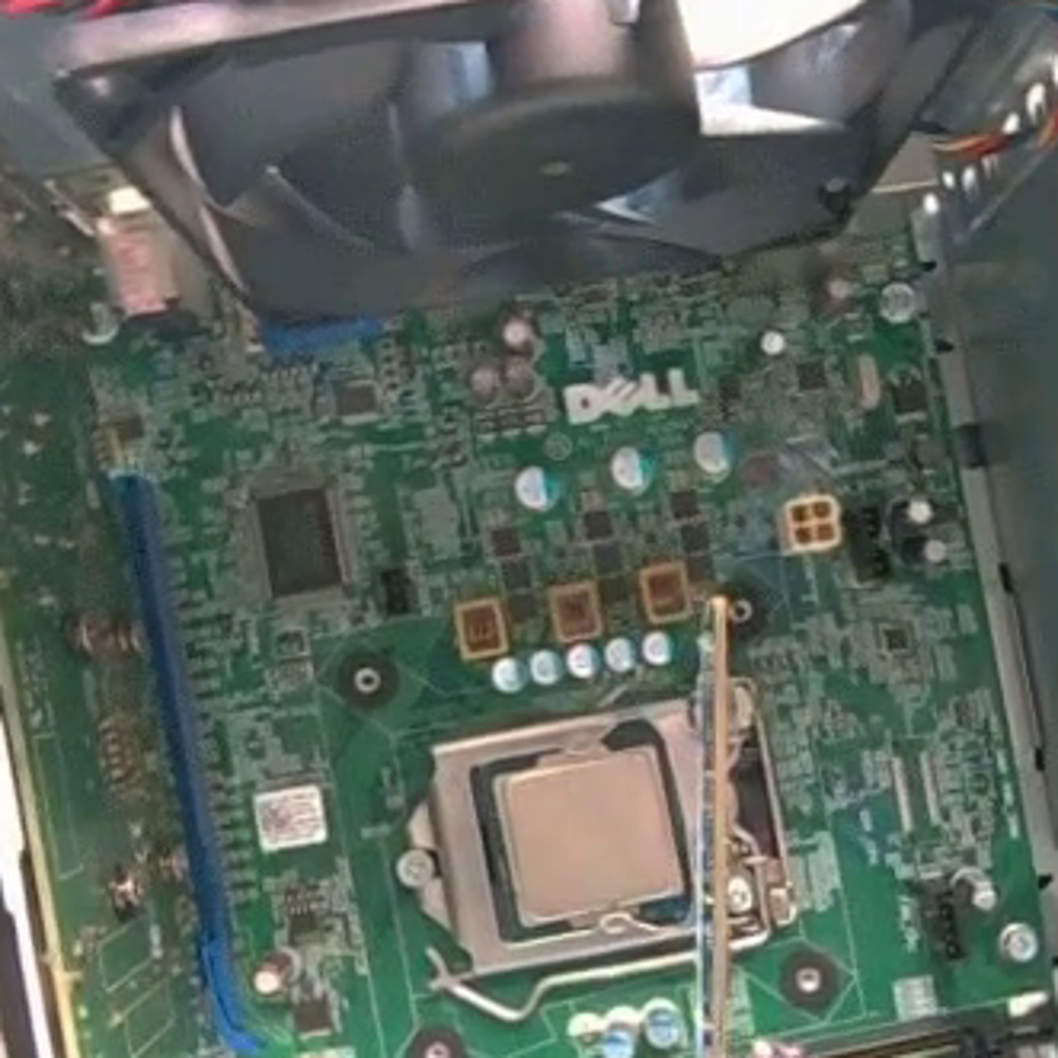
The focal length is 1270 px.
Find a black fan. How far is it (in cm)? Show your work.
Pixel: (586, 62)
Opposite edges: (97, 136), (985, 1)
Apparent size = sqrt((985 - 97)^2 + (136 - 1)^2) = 898 px
Physical size ≈ 9.1 cm
Distance = focal length * physical size / apparent size = 1270 * 9.1 / 898 = 12.9 cm
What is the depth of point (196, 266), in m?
0.233
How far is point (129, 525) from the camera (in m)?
0.236
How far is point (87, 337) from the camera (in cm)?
24.1
